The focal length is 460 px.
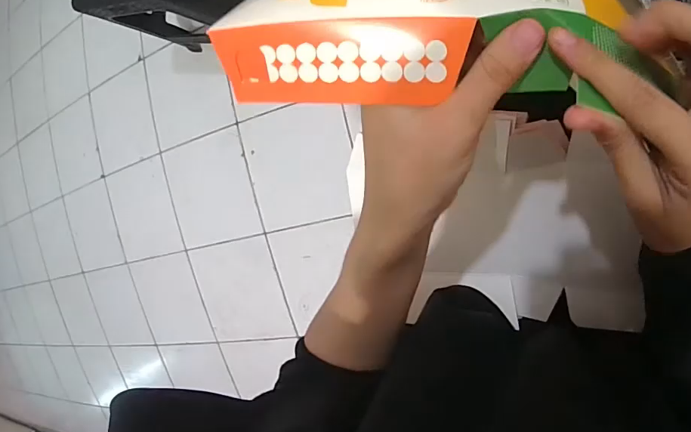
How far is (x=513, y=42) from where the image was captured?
15.4cm

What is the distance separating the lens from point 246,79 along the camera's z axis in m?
0.186

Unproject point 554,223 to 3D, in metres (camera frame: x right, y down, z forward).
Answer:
(0.162, 0.006, 0.335)

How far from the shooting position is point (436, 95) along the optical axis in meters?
0.170

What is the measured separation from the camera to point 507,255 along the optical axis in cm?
36.4

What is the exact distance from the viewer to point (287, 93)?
18.4 cm

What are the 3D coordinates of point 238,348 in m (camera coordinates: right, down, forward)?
(-0.340, 0.407, 1.373)

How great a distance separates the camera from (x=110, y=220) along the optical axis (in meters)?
1.438

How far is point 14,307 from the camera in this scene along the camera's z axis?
69.34 inches

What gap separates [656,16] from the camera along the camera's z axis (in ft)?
0.404

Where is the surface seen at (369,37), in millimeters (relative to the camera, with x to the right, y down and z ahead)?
(8, -67, 165)

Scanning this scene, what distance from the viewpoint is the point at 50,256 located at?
1621 mm

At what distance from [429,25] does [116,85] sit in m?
1.442

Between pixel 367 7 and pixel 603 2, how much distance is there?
99 millimetres

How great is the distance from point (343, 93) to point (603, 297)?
0.926ft
